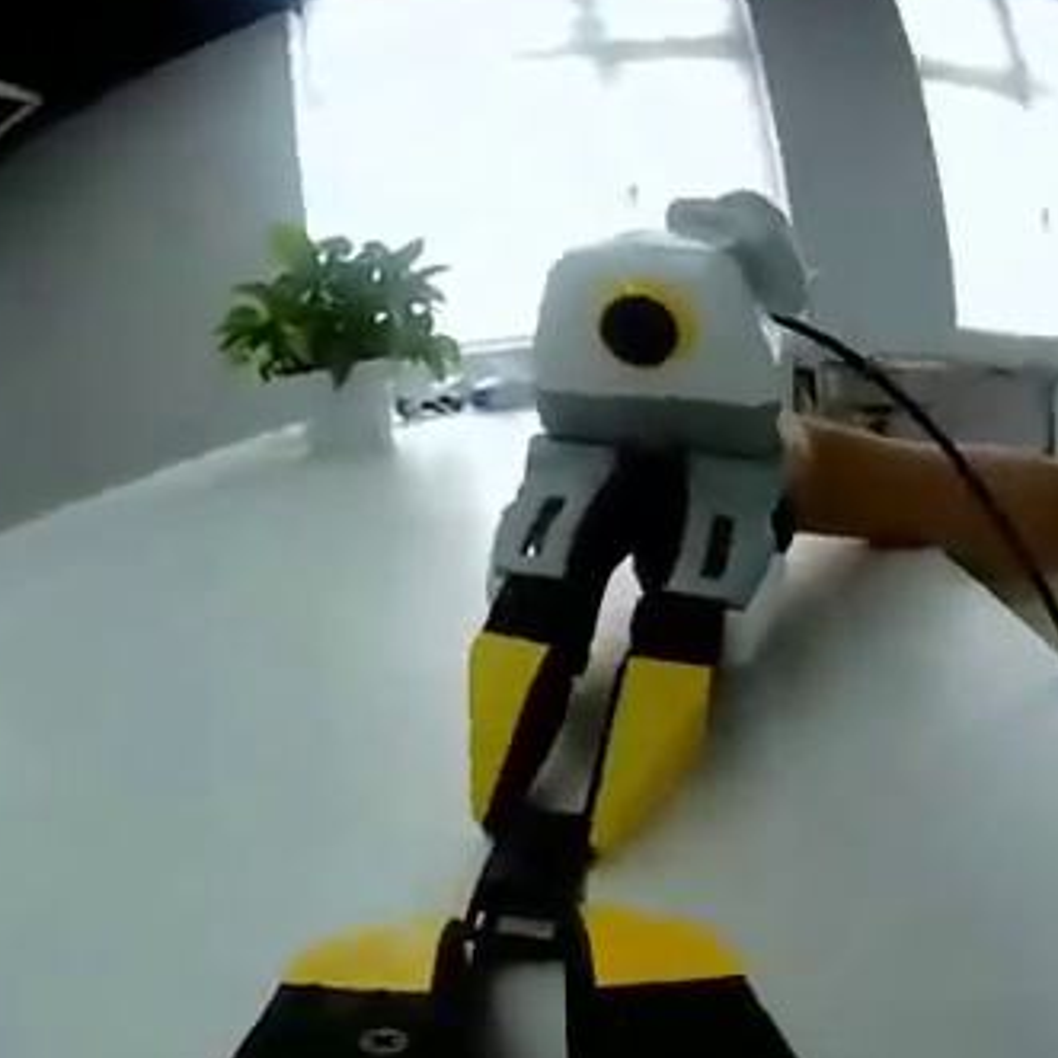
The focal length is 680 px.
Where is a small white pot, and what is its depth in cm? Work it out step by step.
Position in the image: (350, 413)
Edges: (306, 411), (393, 406)
Apparent size = sqrt((393 - 306)^2 + (411 - 406)^2) = 87 px
True size ≈ 12.9 cm
Depth = focal length * true size / apparent size = 680 * 12.9 / 87 = 100.8 cm
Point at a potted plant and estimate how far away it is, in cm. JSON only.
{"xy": [343, 311], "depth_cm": 90.1}
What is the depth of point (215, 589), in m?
0.398
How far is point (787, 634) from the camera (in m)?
0.240
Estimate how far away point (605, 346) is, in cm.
19.4
